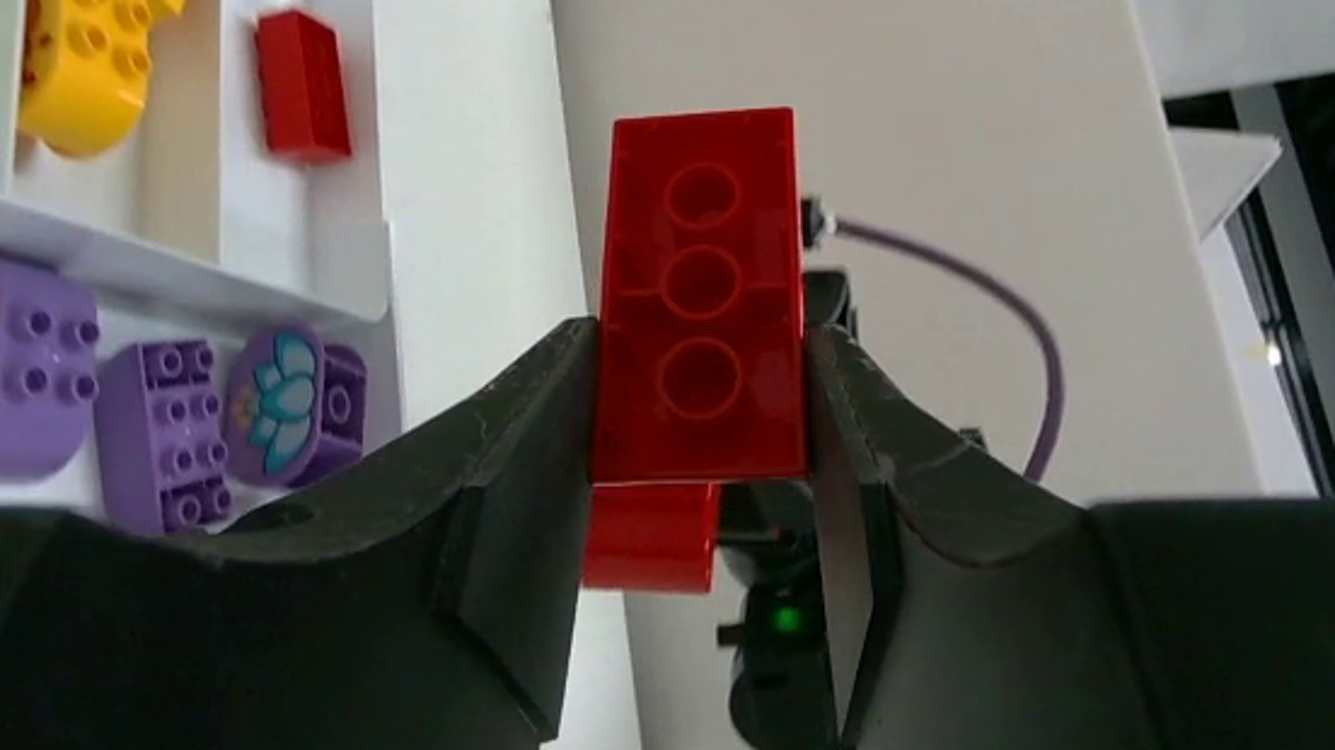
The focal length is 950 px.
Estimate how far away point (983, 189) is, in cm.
85.7
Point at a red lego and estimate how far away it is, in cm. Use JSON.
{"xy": [704, 255], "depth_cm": 14.7}
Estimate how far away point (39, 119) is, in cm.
26.3
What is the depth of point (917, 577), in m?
0.063
